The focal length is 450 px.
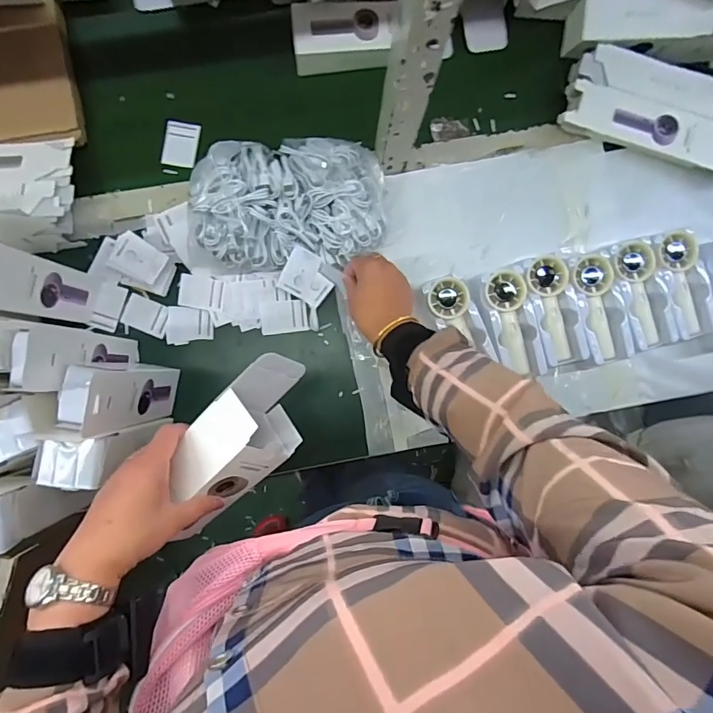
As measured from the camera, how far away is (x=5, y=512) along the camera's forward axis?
442 mm

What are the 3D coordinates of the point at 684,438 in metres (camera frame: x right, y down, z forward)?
(0.593, 0.149, 0.812)

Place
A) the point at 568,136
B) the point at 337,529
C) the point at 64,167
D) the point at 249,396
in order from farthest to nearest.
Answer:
the point at 568,136, the point at 64,167, the point at 249,396, the point at 337,529

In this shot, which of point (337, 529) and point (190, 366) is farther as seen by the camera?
point (190, 366)

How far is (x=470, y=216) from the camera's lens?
685mm

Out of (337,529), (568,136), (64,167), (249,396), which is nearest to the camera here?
(337,529)

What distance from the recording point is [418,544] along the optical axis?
34.6 cm

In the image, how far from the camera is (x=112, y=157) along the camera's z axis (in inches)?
25.95

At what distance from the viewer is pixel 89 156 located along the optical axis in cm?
65.4

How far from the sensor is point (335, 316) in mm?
665

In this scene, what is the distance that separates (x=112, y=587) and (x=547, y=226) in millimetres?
705

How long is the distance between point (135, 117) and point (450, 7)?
510 mm

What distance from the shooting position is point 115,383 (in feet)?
1.550

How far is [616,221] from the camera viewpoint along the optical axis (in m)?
0.686

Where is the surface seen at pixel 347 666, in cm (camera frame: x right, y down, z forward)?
(-0.3, 12.3, 17.8)

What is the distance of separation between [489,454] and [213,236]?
45.1 cm

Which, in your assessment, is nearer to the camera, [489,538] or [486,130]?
[489,538]

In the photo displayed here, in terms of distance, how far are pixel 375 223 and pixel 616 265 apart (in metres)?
0.346

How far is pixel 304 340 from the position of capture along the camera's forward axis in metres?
0.666

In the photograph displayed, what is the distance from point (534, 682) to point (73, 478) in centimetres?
46.7

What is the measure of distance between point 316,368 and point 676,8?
724 millimetres

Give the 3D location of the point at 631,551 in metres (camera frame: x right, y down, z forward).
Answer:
(0.124, 0.088, 0.202)

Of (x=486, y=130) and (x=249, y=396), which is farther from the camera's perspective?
(x=486, y=130)
